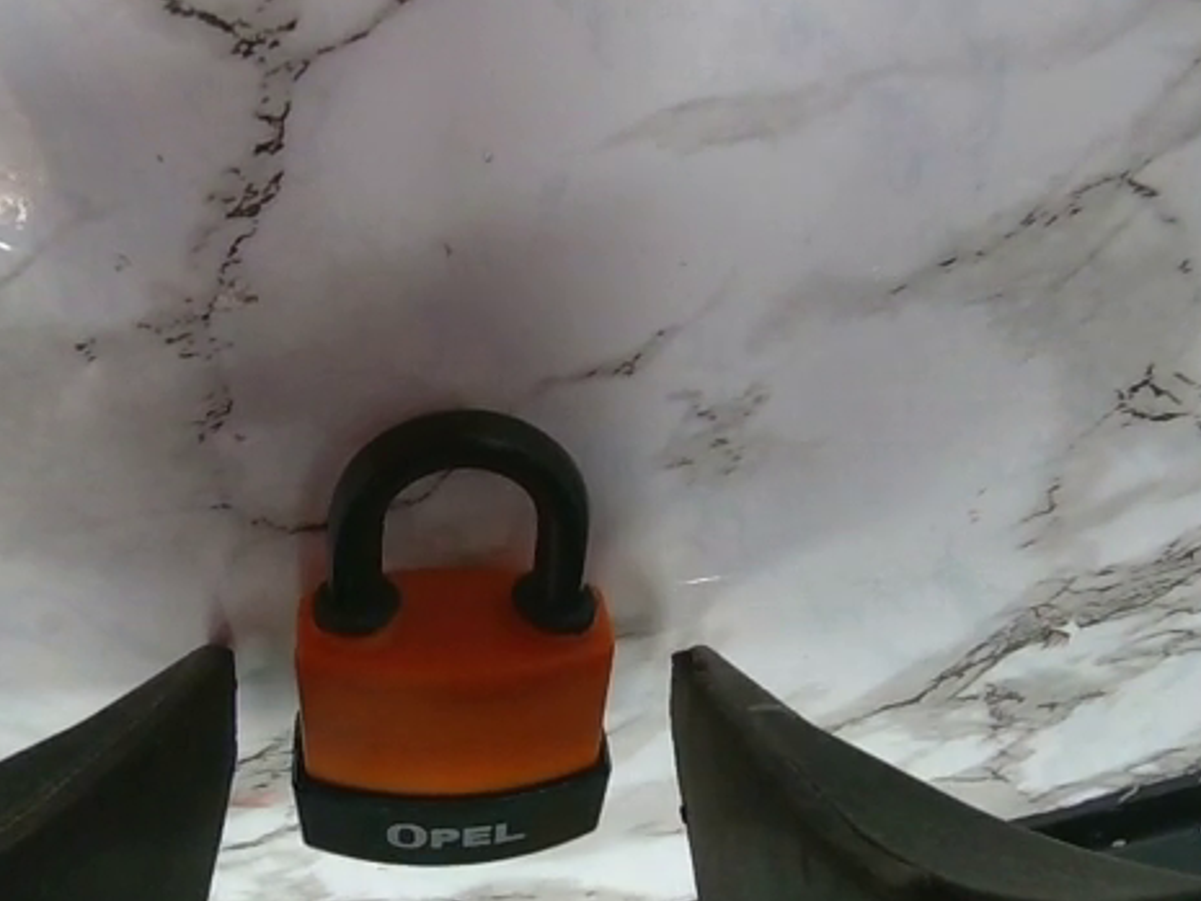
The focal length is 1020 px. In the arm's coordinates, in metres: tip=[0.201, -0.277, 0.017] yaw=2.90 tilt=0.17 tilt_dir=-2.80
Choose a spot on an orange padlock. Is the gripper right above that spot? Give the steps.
Orange padlock: at (453, 680)
Going straight down, the gripper lands at: (454, 663)
Error right in the image ~ -0.001 m
Error up in the image ~ 0.016 m
Image right, in the arm's axes = (cos(yaw), sin(yaw)) = (cos(2.90), sin(2.90)) = (-0.971, 0.239)
Image up, in the arm's axes = (-sin(yaw), cos(yaw)) = (-0.239, -0.971)
Move = error right * image right + error up * image up = -0.001 * (-0.971, 0.239) + 0.016 * (-0.239, -0.971) = (-0.003, -0.016) m
Target = tip + move = (0.201, -0.277) + (-0.003, -0.016) = (0.198, -0.293) m
Length of the move = sqrt((-0.003)**2 + (-0.016)**2) = 0.016 m
Lined up (within 0.02 m)? 0.016 < 0.02, so yes
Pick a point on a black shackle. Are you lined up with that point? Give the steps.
Black shackle: at (355, 602)
Going straight down, the gripper lands at: (454, 663)
Error right in the image ~ -0.013 m
Error up in the image ~ 0.022 m
Image right, in the arm's axes = (cos(yaw), sin(yaw)) = (cos(2.90), sin(2.90)) = (-0.971, 0.239)
Image up, in the arm's axes = (-sin(yaw), cos(yaw)) = (-0.239, -0.971)
Move = error right * image right + error up * image up = -0.013 * (-0.971, 0.239) + 0.022 * (-0.239, -0.971) = (0.007, -0.024) m
Target = tip + move = (0.201, -0.277) + (0.007, -0.024) = (0.208, -0.301) m
Length of the move = sqrt(0.007**2 + (-0.024)**2) = 0.025 m
Lined up (within 0.02 m)? 0.025 >= 0.02, so no
